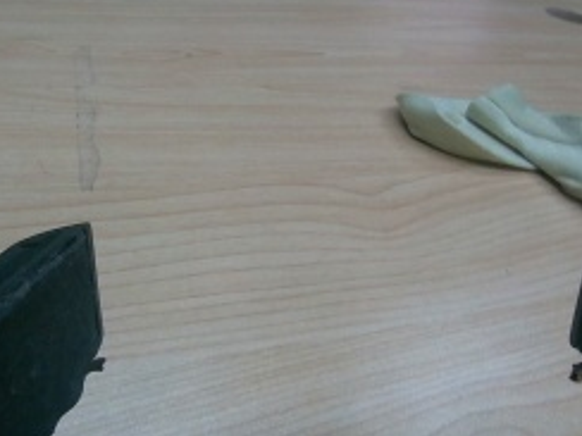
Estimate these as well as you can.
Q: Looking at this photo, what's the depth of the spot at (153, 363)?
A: 0.152 meters
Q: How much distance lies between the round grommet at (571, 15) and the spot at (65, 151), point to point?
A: 0.538 meters
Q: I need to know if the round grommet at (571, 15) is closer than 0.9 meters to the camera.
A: Yes
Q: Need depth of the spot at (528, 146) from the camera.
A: 0.274 meters
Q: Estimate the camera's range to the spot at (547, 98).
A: 0.355 meters
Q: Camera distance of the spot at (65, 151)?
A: 0.231 meters
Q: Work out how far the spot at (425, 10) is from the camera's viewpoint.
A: 0.487 meters
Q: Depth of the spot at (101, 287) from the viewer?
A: 0.172 meters
